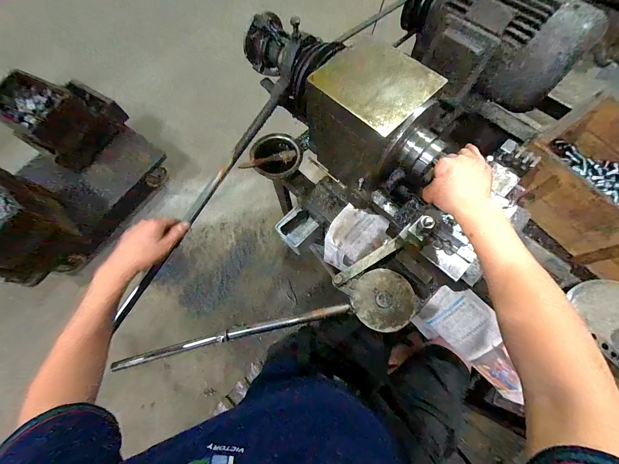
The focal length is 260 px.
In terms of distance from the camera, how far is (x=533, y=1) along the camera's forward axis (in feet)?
1.625

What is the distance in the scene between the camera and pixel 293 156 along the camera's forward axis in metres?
0.706

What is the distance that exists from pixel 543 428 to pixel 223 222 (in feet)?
4.774

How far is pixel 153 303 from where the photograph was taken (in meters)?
1.421

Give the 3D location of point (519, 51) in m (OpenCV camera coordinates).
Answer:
(0.403, -0.346, 0.504)

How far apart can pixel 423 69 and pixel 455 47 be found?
170 millimetres

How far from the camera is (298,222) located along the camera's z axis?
71.7 centimetres

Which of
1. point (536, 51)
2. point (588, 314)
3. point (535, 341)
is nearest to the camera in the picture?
point (535, 341)

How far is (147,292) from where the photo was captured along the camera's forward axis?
1362 mm

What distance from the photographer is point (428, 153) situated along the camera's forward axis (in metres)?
0.435

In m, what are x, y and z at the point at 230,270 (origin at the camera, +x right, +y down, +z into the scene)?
(-0.424, 0.208, 1.418)

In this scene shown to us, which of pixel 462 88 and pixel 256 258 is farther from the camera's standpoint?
pixel 256 258

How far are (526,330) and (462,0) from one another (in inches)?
25.39

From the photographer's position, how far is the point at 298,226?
2.355 feet

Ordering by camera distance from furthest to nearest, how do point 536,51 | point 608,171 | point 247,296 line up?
1. point 247,296
2. point 608,171
3. point 536,51

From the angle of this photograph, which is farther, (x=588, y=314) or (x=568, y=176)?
(x=568, y=176)

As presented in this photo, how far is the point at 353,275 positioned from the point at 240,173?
1230 mm

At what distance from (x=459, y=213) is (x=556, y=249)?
1.539 feet

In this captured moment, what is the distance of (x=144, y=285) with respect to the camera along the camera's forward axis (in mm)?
438

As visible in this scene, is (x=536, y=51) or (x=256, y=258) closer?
(x=536, y=51)

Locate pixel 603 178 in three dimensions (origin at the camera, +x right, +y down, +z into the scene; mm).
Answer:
(668, -121, 598)

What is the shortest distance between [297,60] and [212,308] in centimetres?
123.8

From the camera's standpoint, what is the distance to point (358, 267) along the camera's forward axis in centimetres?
44.6
